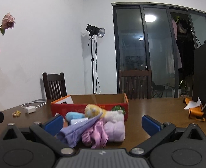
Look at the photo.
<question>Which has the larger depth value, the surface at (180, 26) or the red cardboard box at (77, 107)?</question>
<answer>the surface at (180, 26)</answer>
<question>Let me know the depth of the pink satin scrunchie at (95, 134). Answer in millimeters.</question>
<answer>267 millimeters</answer>
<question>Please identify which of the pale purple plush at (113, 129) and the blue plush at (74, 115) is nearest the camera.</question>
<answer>the pale purple plush</answer>
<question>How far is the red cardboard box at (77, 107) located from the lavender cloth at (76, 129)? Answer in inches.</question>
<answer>8.2 inches</answer>
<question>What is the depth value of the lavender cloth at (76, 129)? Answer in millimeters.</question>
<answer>259 millimeters</answer>
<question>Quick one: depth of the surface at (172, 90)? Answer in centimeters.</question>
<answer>207.8 centimeters</answer>
